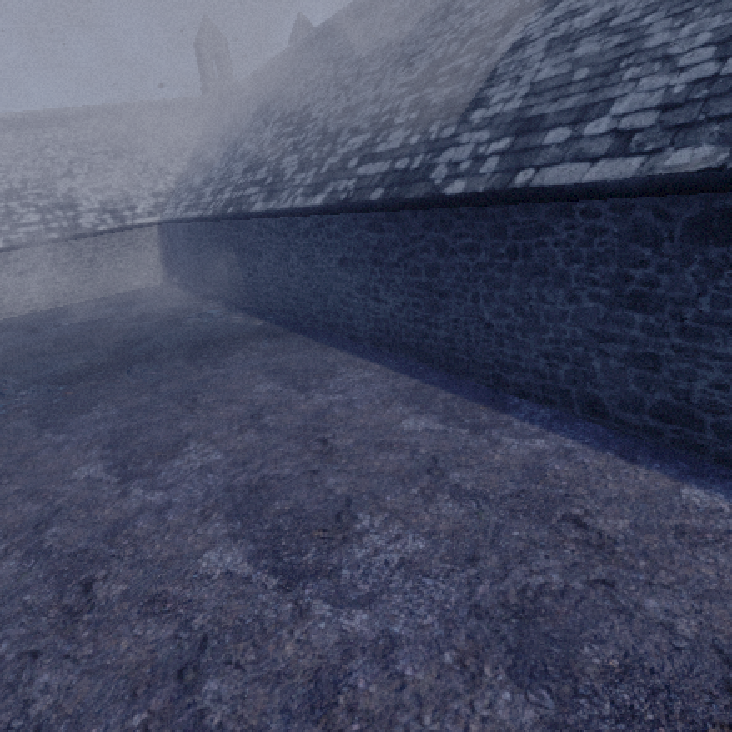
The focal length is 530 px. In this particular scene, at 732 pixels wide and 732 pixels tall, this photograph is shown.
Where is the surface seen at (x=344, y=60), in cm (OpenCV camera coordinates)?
(-70, -915, 1580)

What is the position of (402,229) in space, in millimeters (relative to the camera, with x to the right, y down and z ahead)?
(583, -2311, 9034)

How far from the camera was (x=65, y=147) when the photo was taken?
24.8 meters

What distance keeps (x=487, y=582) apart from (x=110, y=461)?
557cm

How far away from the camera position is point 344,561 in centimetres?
500

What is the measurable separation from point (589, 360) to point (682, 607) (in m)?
3.16

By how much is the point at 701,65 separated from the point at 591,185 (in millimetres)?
1511

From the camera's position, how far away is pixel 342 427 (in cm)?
766

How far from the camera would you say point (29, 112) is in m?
25.3

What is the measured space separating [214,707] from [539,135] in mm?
6986

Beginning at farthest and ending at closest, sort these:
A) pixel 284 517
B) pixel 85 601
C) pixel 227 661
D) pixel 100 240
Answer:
pixel 100 240 > pixel 284 517 > pixel 85 601 > pixel 227 661

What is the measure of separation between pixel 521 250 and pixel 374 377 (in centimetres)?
340

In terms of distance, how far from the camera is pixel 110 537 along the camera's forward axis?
5.72m

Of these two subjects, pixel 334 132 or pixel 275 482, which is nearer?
pixel 275 482

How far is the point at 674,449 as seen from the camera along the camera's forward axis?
617 cm

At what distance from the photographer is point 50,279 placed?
22.0m

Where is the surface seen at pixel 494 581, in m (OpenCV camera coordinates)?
(1.05, 1.78, 4.60)

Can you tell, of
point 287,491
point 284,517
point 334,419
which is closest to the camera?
point 284,517

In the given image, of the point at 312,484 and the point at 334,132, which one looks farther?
the point at 334,132

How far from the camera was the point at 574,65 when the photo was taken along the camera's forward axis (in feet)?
23.4

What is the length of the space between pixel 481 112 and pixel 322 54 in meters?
12.6

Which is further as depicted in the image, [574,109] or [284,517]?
[574,109]

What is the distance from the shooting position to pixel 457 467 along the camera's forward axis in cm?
633
